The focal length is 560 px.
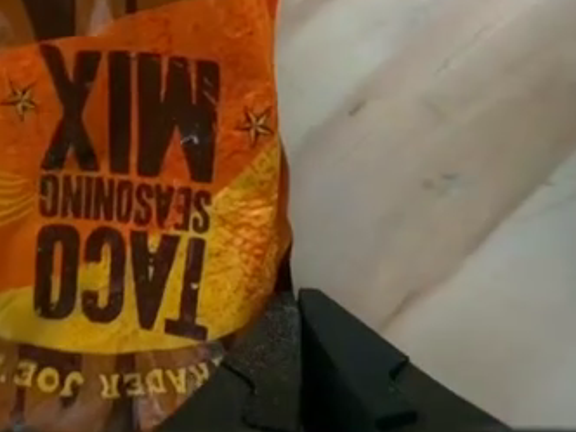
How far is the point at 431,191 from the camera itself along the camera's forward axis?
12.5cm

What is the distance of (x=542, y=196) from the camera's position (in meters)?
0.128

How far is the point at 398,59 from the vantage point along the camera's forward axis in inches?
4.90

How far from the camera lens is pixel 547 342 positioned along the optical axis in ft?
0.415

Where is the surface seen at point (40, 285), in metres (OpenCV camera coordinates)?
(-0.042, 0.012, 0.092)

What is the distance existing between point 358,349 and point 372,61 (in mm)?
69

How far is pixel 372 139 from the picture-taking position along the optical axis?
4.86 inches

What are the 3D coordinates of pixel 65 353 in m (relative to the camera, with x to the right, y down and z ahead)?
(-0.038, 0.023, 0.093)

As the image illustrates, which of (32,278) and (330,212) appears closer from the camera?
(32,278)

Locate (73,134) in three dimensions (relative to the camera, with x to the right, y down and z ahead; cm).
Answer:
(-3.6, -1.4, 9.3)

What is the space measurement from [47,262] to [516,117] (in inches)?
4.01

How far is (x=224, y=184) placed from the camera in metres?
0.097

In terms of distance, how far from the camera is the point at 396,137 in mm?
124

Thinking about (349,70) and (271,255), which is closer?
(271,255)

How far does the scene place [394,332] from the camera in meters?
0.123

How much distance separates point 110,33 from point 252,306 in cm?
5.3

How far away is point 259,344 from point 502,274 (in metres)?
0.068

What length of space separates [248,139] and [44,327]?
0.048 metres

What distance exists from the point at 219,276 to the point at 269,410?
0.122 ft

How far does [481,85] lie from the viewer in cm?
12.7

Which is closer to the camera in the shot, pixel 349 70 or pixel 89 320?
pixel 89 320
